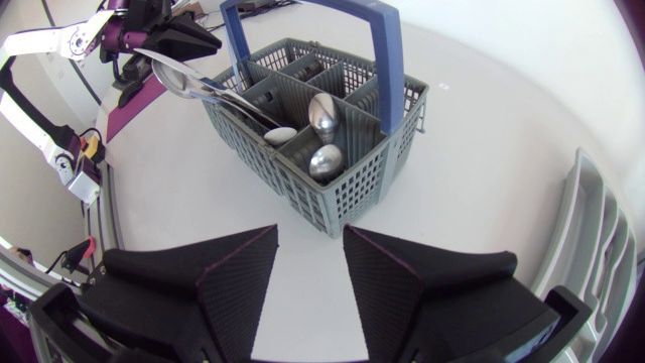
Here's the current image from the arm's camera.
### I'm trying to tell which is farther from the camera, the spot at pixel <439, 39> or the spot at pixel <274, 201>.
spot at pixel <439, 39>

### Determine whether the spot at pixel <403, 187> is positioned at a distance of less than 0.4 metres from the camera. Yes or no?
Yes

### I'd like the distance from the camera to the spot at pixel <381, 94>. (Unit: m) Leave out the unit.
0.138

